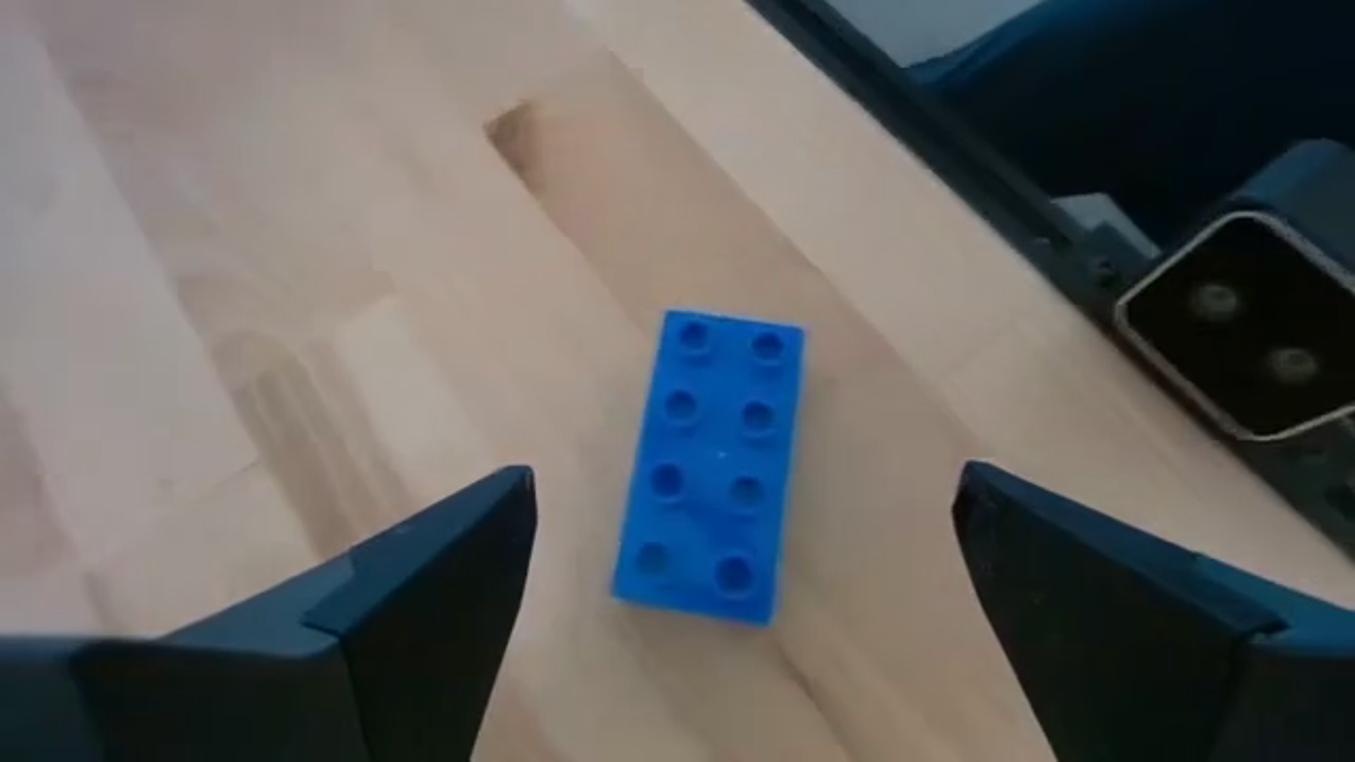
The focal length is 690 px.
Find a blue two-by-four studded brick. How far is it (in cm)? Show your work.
Pixel: (699, 557)
Edges: (691, 610), (741, 320)
Apparent span = √((741 - 691)² + (610 - 320)²) = 294 px
True span ≈ 6.2 cm
Depth = focal length × true span / apparent span = 690 × 6.2 / 294 = 14.6 cm
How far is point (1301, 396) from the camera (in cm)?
13.6
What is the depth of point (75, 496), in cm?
16.2
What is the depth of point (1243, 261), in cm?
13.2
